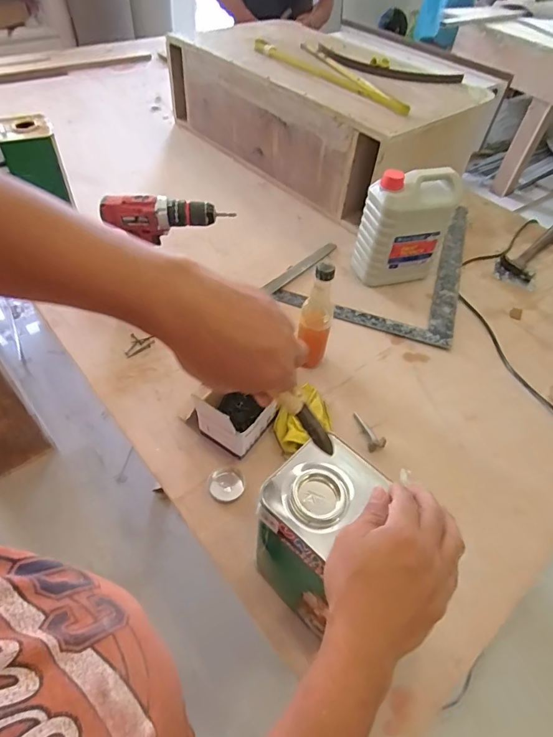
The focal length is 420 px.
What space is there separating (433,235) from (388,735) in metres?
0.82

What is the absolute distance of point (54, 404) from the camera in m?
1.65

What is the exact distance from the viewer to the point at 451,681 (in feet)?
1.60

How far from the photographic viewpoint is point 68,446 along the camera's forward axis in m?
1.58

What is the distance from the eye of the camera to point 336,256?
100.8cm

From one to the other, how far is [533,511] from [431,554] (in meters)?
0.41

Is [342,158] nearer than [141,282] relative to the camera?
No

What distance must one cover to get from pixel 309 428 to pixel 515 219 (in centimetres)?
116.6

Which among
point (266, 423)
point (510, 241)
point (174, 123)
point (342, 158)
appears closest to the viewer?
point (266, 423)

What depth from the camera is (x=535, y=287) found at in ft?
3.31

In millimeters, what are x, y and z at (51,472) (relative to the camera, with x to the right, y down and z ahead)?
(-760, 352, 1423)

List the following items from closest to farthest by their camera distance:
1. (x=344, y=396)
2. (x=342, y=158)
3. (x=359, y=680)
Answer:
(x=359, y=680) < (x=344, y=396) < (x=342, y=158)

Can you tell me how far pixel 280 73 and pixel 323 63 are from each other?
149 mm

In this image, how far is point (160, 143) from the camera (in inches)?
55.09

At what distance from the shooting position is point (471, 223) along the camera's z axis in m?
1.18

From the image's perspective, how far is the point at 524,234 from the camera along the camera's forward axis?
1131 millimetres

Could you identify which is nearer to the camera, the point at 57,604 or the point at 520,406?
the point at 57,604

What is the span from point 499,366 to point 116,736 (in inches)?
31.69

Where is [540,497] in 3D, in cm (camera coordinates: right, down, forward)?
(40.3, 19.6, 64.4)

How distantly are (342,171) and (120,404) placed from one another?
2.455 feet

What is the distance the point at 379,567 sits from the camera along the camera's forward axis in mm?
310

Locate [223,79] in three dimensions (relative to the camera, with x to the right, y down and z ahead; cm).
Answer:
(-14.4, -78.1, 114.2)

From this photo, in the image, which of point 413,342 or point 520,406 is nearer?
point 520,406
